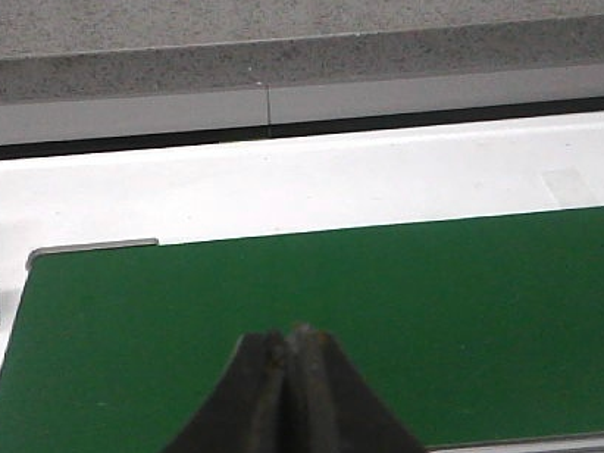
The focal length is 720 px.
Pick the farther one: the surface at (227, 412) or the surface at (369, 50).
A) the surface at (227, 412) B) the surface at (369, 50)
B) the surface at (369, 50)

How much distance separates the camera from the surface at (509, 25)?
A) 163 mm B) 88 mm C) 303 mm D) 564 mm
D) 564 mm

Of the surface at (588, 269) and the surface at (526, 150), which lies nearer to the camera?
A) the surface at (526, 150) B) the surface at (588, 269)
B) the surface at (588, 269)

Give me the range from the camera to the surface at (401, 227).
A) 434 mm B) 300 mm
A) 434 mm

